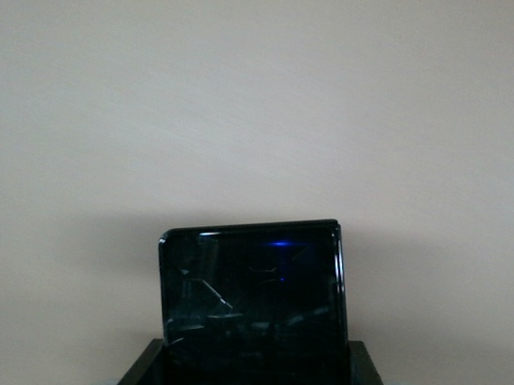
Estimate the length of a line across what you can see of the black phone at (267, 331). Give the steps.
Real size ≈ 6.7 cm
Opposite edges: (164, 338), (345, 327)
Size in the image = √((345 - 164)² + (338 - 327)²) = 181 px
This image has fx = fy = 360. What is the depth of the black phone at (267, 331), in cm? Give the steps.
Depth = focal length · real size / size in the image = 360 · 6.7 / 181 = 13.3 cm
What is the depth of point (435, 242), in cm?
20.4
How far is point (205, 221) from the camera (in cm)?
19.6
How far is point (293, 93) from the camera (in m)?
0.19
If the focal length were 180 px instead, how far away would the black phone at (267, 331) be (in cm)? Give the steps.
Depth = focal length · real size / size in the image = 180 · 6.7 / 181 = 6.7 cm
